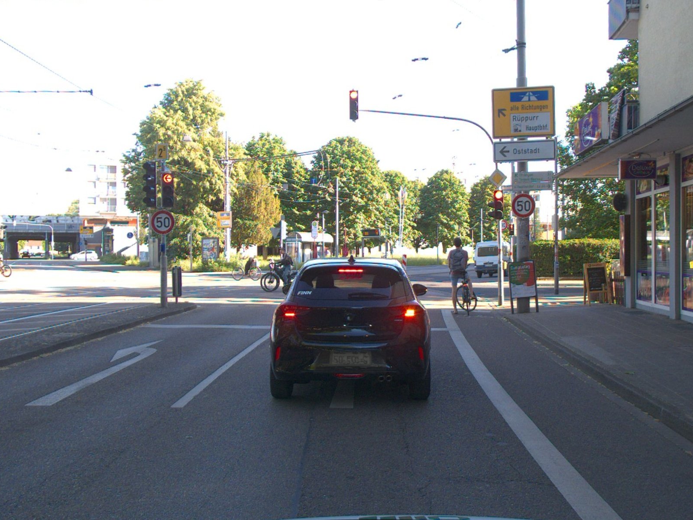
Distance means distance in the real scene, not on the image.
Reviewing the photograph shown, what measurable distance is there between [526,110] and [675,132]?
622 cm

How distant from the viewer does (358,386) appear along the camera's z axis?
7167mm

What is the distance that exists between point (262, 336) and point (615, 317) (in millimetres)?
7243

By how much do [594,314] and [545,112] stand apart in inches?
203

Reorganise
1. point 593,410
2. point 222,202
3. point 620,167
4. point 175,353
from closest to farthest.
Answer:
point 593,410 → point 175,353 → point 620,167 → point 222,202

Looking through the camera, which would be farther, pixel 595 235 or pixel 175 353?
pixel 595 235

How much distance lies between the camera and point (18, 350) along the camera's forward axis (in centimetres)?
993

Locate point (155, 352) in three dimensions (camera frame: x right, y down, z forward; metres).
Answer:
(-2.88, 1.33, 10.73)

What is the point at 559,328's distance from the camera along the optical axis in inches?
508

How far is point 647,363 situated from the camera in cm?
855

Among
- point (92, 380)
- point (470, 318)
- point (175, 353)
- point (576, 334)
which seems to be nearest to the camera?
point (92, 380)

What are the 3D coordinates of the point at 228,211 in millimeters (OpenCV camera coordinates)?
(-9293, -3646, 55465)

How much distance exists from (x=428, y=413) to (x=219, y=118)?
5510cm

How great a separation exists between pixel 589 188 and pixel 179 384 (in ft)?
118

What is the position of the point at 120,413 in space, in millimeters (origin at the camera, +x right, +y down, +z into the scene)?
(-2134, 1382, 6732)

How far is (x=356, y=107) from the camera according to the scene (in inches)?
810

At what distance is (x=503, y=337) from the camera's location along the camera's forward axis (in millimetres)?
12767

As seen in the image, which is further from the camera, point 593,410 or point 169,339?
point 169,339

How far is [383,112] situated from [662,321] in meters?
10.6

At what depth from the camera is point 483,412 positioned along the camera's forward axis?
269 inches

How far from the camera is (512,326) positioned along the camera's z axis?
48.0ft

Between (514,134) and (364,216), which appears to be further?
(364,216)

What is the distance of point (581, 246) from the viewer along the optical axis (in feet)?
118
